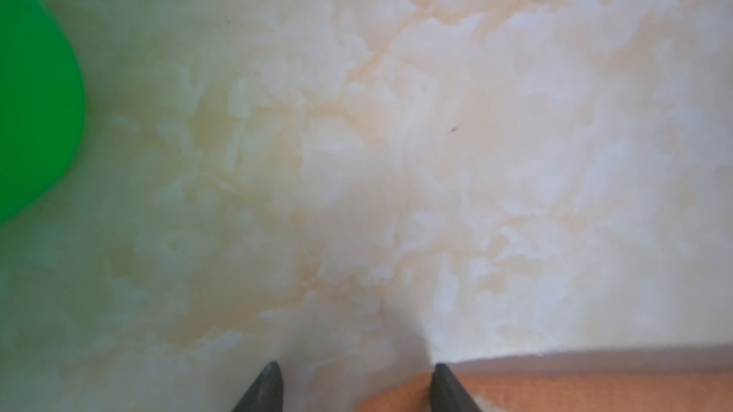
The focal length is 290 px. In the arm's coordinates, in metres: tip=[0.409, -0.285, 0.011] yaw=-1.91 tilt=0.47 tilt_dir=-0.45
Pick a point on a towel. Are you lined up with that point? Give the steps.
Towel: at (602, 404)
Going straight down, the gripper lands at: (352, 375)
Offset right in the image ≈ 0.086 m
Offset up in the image ≈ -0.011 m
Image right, in the arm's axes = (cos(yaw), sin(yaw)) = (cos(-1.91), sin(-1.91)) = (-0.333, -0.943)
Image up, in the arm's axes = (-sin(yaw), cos(yaw)) = (0.943, -0.333)
Move = offset right × image right + offset up × image up = 0.086 × (-0.333, -0.943) + (-0.011) × (0.943, -0.333) = (-0.039, -0.077) m
New position = tip + move = (0.409, -0.285) + (-0.039, -0.077) = (0.370, -0.362) m
Distance to move = √((-0.039)² + (-0.077)²) = 0.086 m
Lined up (within 0.02 m)? 0.086 ≥ 0.02, so no
